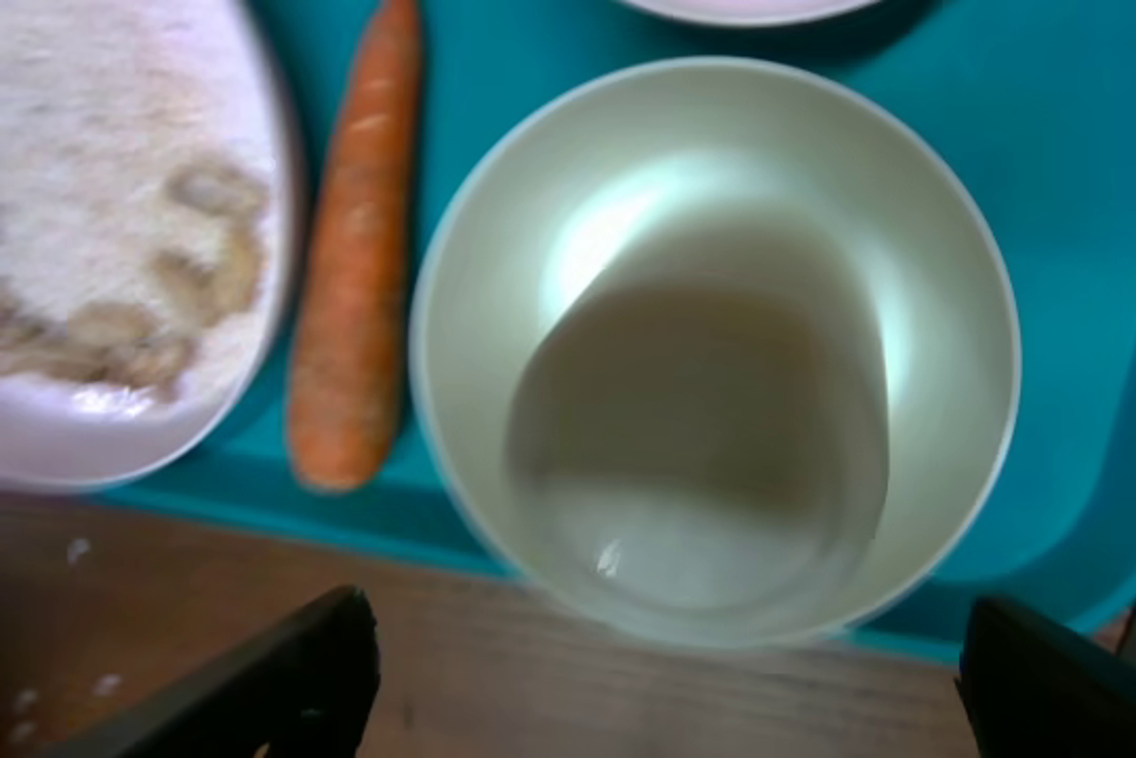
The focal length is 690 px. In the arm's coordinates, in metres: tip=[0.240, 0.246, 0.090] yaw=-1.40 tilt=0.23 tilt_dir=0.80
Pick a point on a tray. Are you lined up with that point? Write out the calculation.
Tray: at (1116, 114)
Going straight down, the gripper lands at: (717, 417)
Error right in the image ≈ 0.091 m
Error up in the image ≈ 0.079 m
Image right, in the arm's axes = (cos(yaw), sin(yaw)) = (cos(-1.40), sin(-1.40)) = (0.170, -0.985)
Image up, in the arm's axes = (-sin(yaw), cos(yaw)) = (0.985, 0.170)
Move = error right * image right + error up * image up = 0.091 * (0.170, -0.985) + 0.079 * (0.985, 0.170) = (0.093, -0.076) m
New position = tip + move = (0.240, 0.246) + (0.093, -0.076) = (0.333, 0.170) m
Length of the move = sqrt(0.093^2 + (-0.076)^2) = 0.120 m
Lined up (within 0.02 m)? 0.120 >= 0.02, so no
